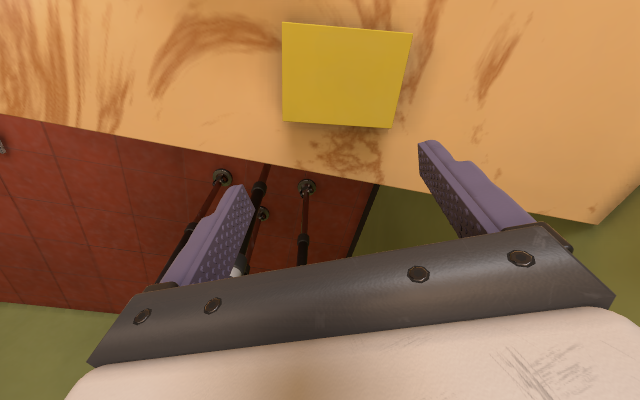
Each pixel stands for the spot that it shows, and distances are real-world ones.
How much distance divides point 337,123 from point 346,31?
75 millimetres

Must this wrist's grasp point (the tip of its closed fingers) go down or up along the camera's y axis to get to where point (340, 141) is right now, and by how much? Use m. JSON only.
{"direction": "up", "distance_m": 0.054}

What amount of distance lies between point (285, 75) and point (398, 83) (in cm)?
10.1

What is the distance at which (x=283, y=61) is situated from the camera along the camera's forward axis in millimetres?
223

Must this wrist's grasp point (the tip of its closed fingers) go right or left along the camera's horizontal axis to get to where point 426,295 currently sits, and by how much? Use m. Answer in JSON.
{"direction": "right", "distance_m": 0.016}

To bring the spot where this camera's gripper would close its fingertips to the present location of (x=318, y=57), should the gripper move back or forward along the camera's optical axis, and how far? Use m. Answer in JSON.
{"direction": "forward", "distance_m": 0.069}

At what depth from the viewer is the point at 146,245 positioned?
158.0 centimetres

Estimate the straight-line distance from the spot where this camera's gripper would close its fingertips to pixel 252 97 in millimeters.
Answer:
164

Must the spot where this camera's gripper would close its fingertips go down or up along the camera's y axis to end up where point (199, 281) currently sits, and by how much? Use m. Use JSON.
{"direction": "down", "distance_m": 0.044}

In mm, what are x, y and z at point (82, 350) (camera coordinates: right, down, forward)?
(-1588, 1006, 1733)

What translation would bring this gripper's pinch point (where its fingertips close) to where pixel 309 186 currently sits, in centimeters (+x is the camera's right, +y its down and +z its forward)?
(-5.8, -5.5, 114.5)

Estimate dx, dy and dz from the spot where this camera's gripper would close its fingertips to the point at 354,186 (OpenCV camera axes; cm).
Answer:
(17.6, -5.9, 121.3)

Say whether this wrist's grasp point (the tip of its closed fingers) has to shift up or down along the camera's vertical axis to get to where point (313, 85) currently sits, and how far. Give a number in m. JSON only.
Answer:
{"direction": "up", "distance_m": 0.091}

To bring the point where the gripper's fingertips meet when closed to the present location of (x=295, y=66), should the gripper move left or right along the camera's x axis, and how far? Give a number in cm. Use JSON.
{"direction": "left", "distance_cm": 2.7}

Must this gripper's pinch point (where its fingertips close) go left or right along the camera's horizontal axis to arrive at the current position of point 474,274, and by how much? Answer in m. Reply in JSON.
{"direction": "right", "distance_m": 0.026}

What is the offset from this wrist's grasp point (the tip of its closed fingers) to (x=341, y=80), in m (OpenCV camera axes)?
(0.014, -0.094, 0.079)

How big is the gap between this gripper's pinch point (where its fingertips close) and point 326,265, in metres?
0.091

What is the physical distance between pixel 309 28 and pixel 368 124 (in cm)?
9.6

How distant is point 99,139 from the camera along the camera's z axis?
120.4 cm

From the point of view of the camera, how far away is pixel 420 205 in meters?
0.855
